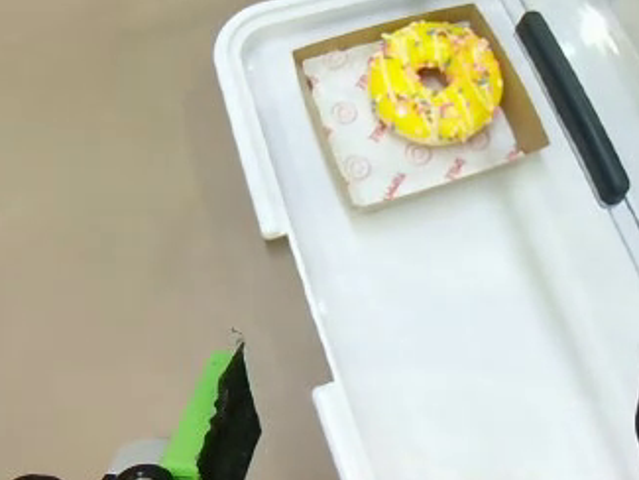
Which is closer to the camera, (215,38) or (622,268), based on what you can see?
(622,268)

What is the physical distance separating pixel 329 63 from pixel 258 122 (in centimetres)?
6.9

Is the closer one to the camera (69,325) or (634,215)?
(634,215)

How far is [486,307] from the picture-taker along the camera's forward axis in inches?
17.61

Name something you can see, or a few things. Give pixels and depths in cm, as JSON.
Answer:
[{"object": "yellow donut", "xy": [435, 81], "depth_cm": 47.6}]

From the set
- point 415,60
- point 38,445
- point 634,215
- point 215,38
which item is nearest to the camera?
point 634,215

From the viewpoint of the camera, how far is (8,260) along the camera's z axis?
0.479 metres

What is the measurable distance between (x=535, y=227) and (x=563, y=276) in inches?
1.52

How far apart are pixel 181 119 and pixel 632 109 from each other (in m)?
0.326

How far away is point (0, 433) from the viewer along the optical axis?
1.434 feet

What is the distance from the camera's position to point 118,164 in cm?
50.1

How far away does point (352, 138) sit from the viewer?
49.0cm

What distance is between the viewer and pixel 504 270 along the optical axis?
0.456 metres

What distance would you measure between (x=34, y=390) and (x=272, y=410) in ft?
0.529

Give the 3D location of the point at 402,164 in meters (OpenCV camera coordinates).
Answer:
(0.056, -0.051, 0.481)

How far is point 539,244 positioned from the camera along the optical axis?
460 millimetres

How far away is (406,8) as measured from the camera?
0.514m

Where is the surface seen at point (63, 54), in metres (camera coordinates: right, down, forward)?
(-0.209, -0.143, 0.537)
